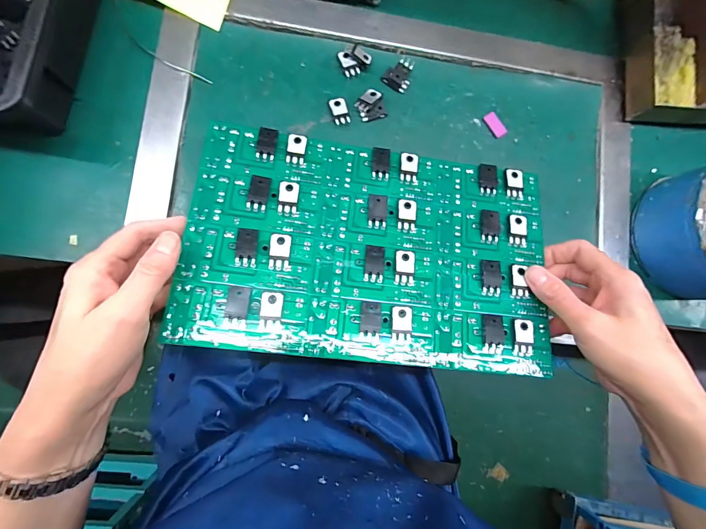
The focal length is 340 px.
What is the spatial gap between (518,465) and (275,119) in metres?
1.336

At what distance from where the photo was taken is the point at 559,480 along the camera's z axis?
3.629 ft

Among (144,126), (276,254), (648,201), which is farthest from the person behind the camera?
(648,201)

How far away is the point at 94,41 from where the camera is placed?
0.986ft

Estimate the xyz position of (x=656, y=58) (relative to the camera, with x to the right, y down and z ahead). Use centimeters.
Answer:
(28.4, -19.3, 32.1)

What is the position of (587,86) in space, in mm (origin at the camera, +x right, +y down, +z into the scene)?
(241, -183, 353)

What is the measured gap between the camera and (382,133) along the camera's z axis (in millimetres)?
326

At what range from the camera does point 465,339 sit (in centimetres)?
26.1

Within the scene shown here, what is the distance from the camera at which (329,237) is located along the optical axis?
26.8cm

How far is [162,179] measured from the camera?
0.294 metres

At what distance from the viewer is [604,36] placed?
0.355 meters

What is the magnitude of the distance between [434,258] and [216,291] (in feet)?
0.547

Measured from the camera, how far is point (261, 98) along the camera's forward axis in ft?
1.036

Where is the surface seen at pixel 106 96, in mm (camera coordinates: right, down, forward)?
(-213, -145, 296)

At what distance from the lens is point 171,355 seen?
427 mm

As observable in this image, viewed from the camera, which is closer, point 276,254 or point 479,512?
point 276,254

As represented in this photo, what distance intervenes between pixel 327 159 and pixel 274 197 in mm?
57

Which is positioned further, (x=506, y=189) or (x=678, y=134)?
(x=678, y=134)

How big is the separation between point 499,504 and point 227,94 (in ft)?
4.361

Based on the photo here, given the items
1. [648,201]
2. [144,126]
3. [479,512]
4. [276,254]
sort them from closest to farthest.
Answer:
[276,254], [144,126], [648,201], [479,512]

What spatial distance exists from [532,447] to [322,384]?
1123mm

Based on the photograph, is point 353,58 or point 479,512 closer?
point 353,58

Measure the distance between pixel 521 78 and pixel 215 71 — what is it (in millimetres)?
298
